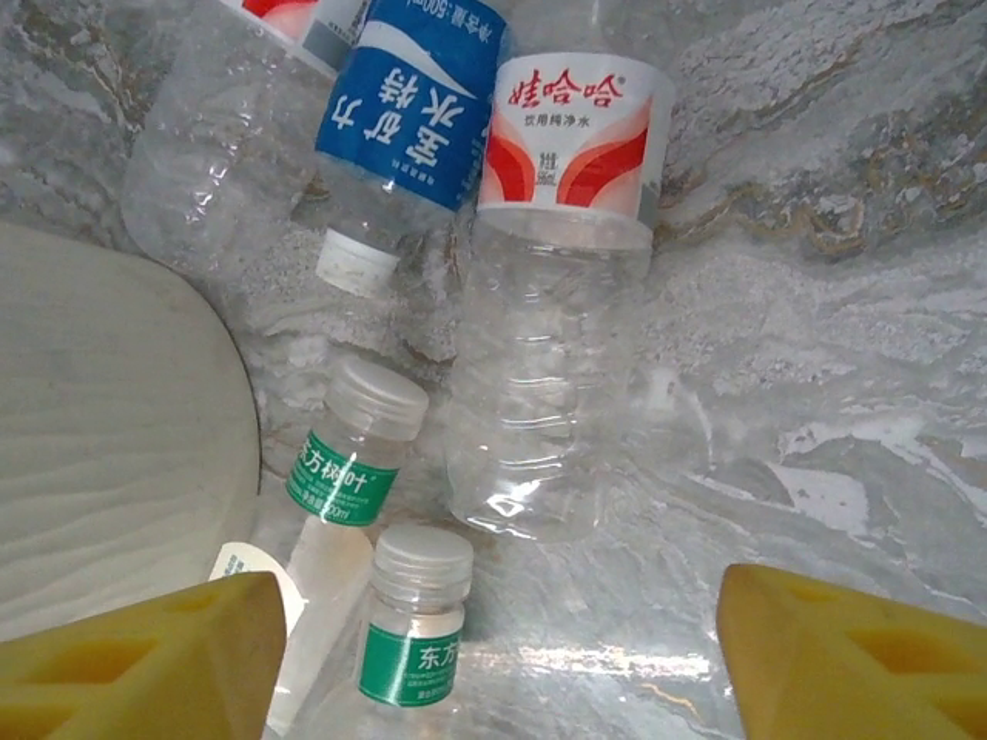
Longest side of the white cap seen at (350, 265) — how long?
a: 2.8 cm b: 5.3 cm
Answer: a
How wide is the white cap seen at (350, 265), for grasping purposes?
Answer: 1.9 cm.
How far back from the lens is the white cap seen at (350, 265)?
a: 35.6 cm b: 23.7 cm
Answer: b
